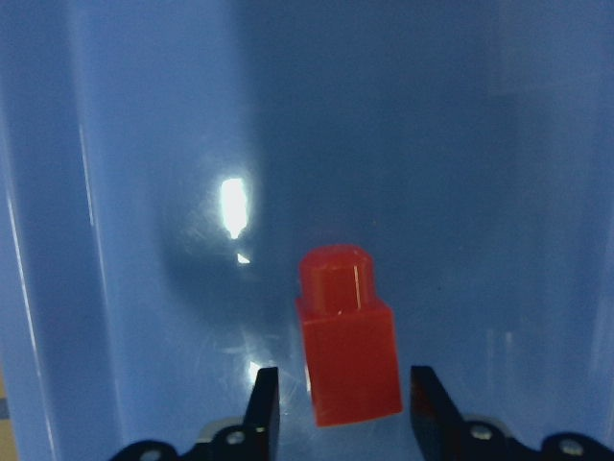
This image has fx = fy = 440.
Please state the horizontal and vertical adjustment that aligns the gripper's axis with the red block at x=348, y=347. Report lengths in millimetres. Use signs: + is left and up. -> (-2, 17)
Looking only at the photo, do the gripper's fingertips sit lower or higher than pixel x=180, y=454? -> higher
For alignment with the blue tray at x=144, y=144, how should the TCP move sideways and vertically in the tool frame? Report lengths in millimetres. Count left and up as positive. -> (76, 90)
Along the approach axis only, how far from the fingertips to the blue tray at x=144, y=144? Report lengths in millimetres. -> 21
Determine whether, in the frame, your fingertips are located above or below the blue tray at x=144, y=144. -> below
